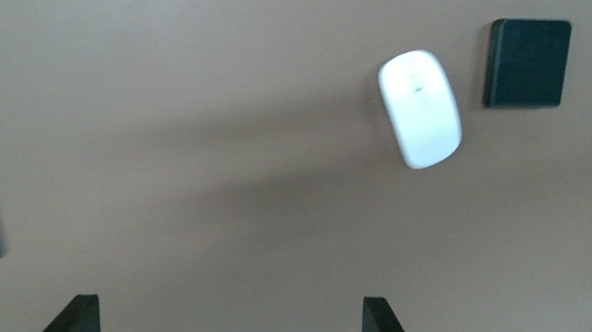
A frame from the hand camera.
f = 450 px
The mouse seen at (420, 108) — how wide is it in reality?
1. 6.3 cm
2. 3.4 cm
1
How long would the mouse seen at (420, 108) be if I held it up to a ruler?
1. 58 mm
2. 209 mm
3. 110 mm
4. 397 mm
3
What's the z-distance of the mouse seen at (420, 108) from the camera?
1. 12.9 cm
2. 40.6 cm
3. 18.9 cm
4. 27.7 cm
2
